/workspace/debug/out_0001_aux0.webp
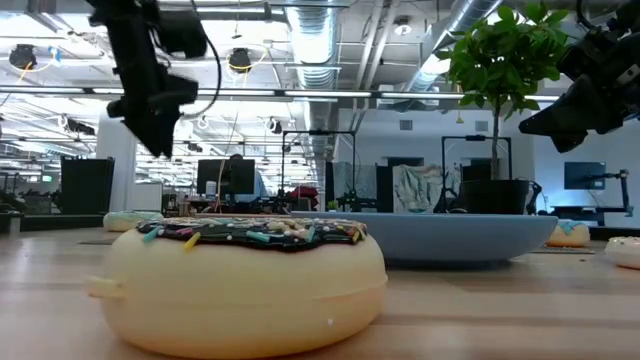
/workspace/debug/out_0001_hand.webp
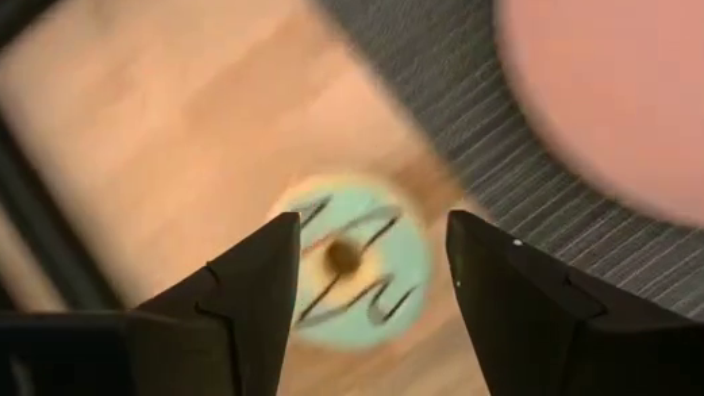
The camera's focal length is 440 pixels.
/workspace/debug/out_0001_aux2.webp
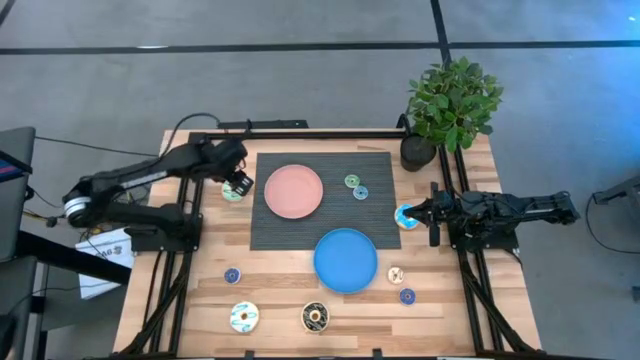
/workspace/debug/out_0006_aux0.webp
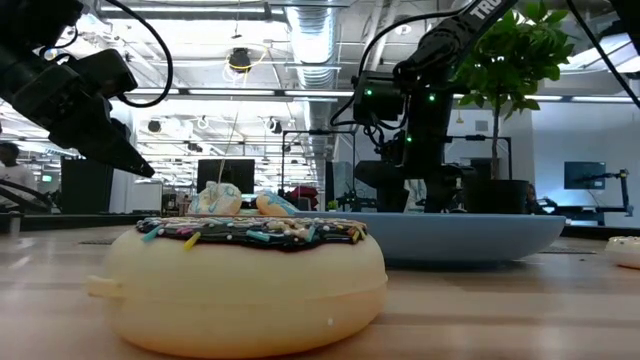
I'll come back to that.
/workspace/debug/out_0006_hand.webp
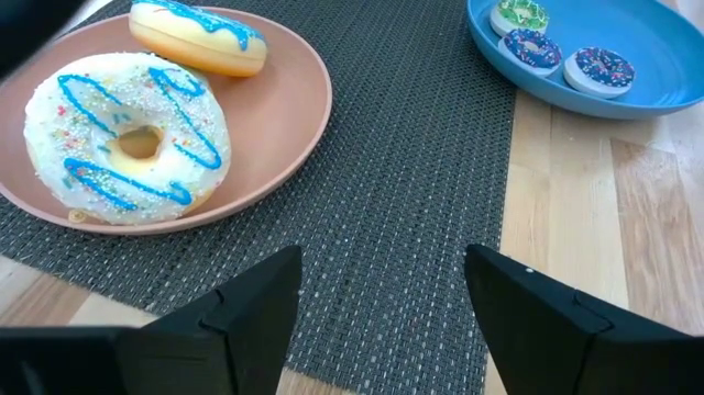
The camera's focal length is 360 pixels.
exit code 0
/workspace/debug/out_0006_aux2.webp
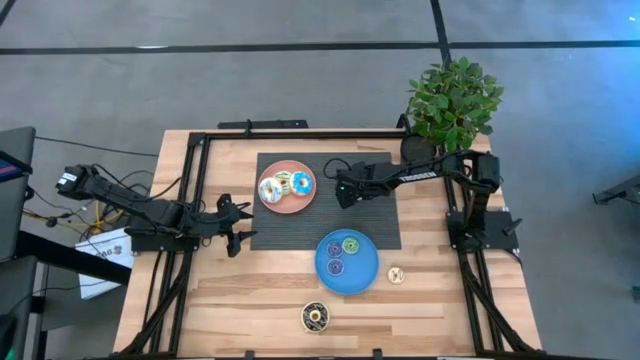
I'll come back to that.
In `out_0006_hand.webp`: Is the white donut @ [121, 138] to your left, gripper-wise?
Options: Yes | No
Yes
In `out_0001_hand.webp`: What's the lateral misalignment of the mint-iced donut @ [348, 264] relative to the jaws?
0.5 centimetres left
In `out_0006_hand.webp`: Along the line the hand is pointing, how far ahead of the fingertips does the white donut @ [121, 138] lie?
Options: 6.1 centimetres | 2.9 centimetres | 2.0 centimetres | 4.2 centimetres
6.1 centimetres
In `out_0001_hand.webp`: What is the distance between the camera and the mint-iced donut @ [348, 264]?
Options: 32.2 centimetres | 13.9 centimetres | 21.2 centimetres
21.2 centimetres
